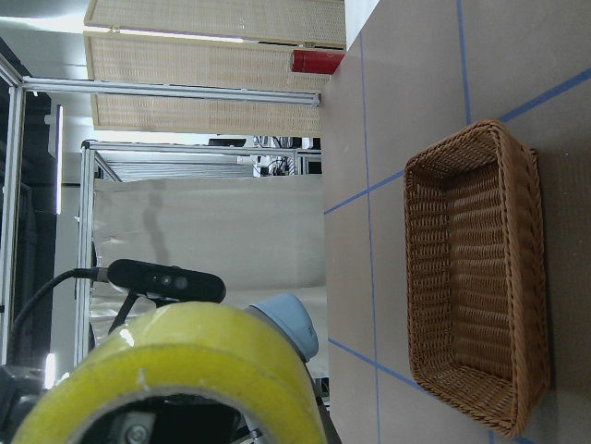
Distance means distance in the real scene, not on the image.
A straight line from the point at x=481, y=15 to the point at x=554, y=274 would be 37.3 centimeters long.
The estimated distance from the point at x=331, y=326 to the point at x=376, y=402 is 34.5 centimeters.
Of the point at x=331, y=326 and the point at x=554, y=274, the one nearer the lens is the point at x=554, y=274.
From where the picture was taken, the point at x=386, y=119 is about 91.2 centimeters away.
